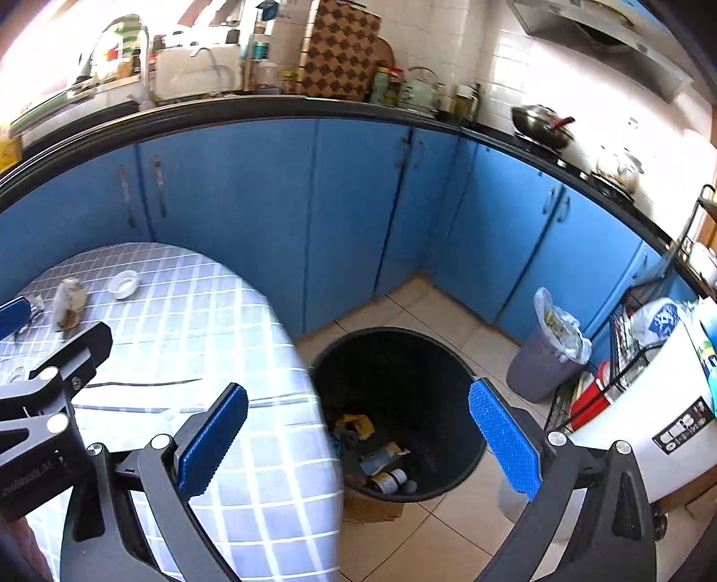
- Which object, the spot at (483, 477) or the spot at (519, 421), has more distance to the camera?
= spot at (483, 477)
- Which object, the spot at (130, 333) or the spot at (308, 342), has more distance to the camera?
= spot at (308, 342)
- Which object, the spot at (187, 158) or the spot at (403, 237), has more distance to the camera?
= spot at (403, 237)
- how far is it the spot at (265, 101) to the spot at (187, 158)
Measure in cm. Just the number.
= 18.1
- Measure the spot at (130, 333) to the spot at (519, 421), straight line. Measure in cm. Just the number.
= 30.1
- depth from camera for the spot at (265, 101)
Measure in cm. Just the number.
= 39.3
